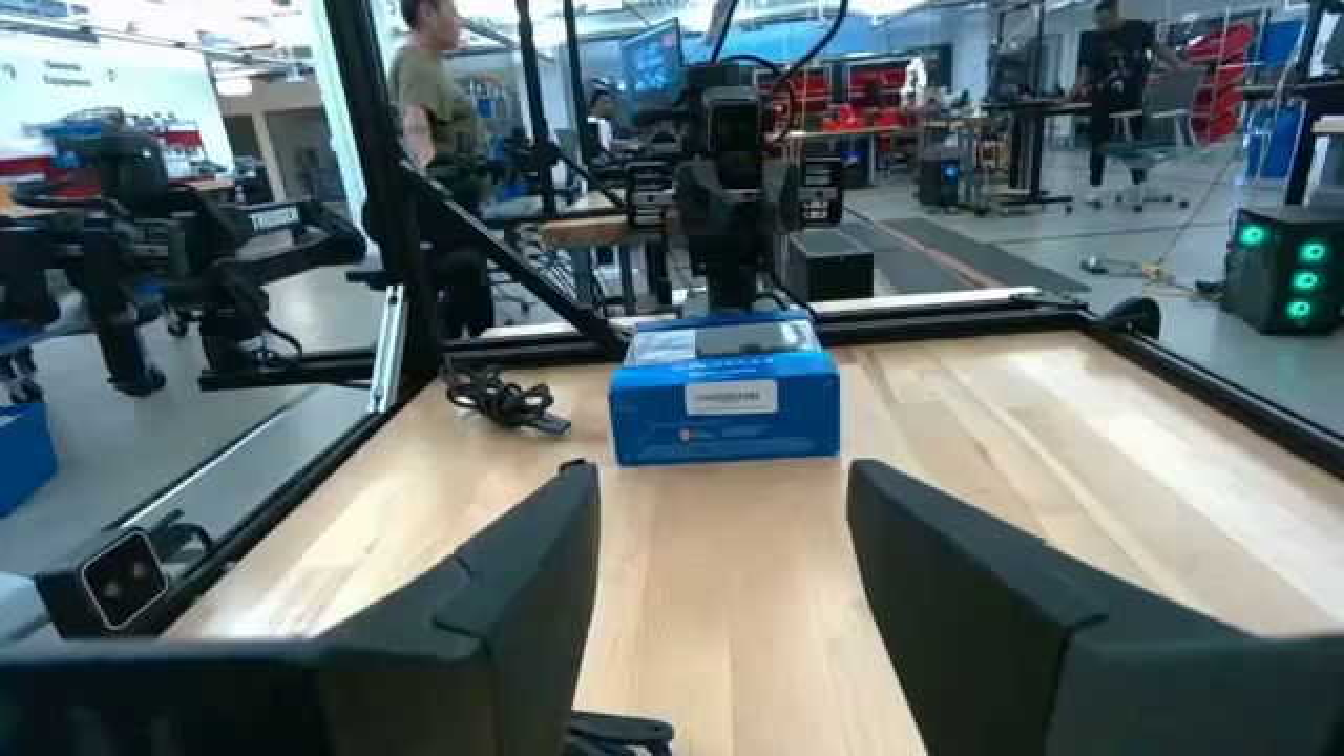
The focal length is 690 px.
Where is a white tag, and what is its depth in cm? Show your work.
Pixel: (725, 397)
Endpoints: (685, 400), (775, 395)
Size in the image = sqrt((775 - 685)^2 + (400 - 395)^2) = 90 px
Real size: about 6.7 cm
Distance = focal length * real size / size in the image = 690 * 6.7 / 90 = 51.4 cm
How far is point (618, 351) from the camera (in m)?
0.78
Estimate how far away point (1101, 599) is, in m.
0.06
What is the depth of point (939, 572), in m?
0.08
